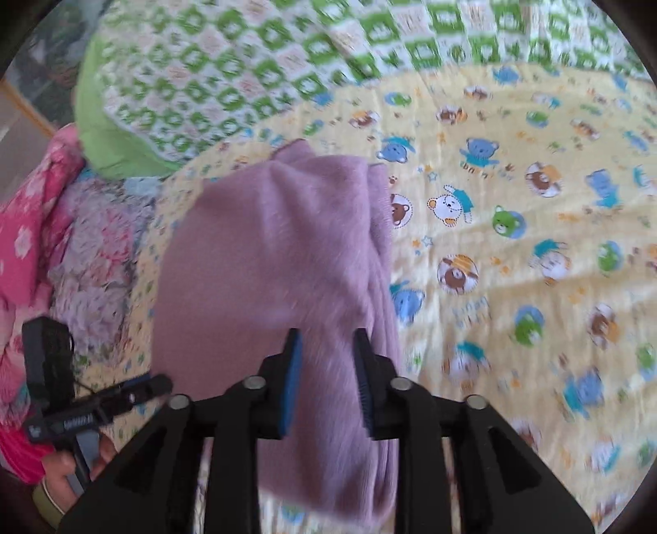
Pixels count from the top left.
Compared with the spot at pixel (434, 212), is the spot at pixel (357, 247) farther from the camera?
no
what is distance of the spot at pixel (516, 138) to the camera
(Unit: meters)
0.145 m
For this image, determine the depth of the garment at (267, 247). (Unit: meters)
0.179 m
